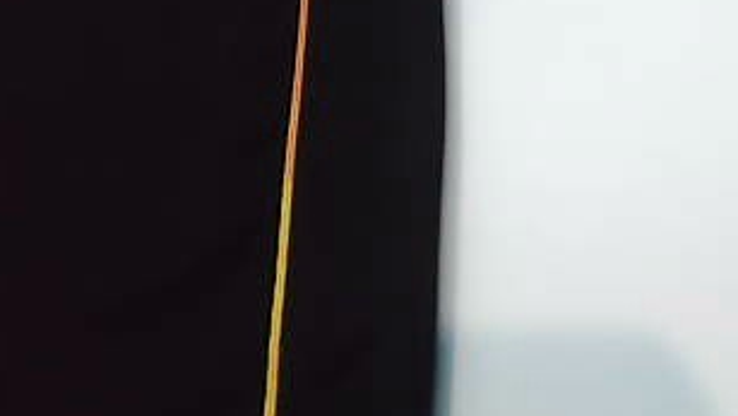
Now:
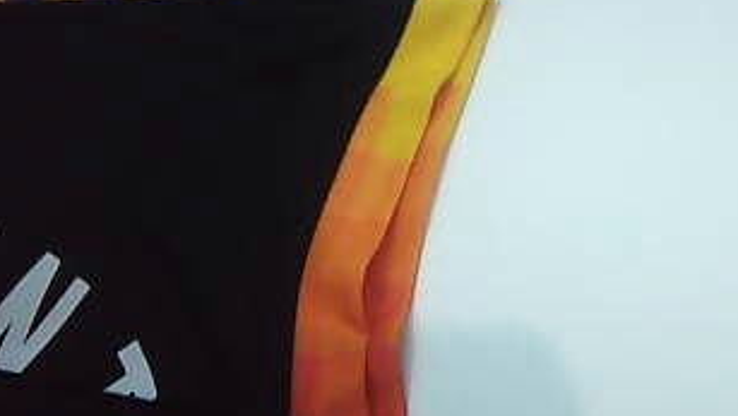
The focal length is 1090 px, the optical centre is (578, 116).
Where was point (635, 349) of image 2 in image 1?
out of view
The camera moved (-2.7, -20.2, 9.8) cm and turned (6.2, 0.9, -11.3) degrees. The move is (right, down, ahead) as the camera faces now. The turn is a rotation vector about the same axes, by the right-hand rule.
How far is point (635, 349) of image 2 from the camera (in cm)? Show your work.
In image 1: out of view, so can't triangulate
Depth ≈ 25.9 cm
